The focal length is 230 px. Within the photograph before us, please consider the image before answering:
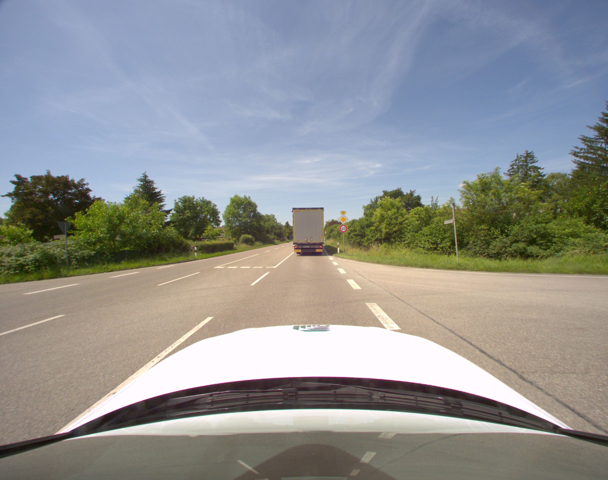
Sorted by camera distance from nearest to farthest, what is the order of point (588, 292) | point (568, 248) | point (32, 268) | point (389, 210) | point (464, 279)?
point (588, 292) < point (464, 279) < point (568, 248) < point (32, 268) < point (389, 210)

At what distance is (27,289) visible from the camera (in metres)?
8.10

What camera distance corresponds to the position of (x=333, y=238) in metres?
47.8

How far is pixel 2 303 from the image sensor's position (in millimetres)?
5977

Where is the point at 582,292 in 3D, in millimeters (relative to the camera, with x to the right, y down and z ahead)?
(6619, 1294, 5497)

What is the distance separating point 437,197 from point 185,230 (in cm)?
6357

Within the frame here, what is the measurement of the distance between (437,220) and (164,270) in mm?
18904

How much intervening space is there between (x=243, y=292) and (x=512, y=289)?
7.36m

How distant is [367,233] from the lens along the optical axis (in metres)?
23.4

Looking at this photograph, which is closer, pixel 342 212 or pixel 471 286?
pixel 471 286

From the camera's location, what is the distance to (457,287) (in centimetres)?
654

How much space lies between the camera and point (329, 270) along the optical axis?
10.6 m

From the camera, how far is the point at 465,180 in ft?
48.3

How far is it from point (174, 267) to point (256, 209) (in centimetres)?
3740

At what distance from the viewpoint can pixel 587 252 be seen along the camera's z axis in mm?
9494

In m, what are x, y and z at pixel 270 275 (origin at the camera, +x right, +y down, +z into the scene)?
(-1.51, 1.48, 9.17)

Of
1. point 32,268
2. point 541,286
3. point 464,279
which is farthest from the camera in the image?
point 32,268

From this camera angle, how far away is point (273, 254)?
69.4 ft

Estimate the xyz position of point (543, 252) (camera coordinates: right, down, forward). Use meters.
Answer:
(10.90, 0.64, 10.54)

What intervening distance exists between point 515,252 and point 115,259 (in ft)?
79.5

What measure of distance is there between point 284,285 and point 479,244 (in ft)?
42.0

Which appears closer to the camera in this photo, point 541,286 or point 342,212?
point 541,286

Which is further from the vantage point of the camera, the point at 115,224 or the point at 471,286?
the point at 115,224
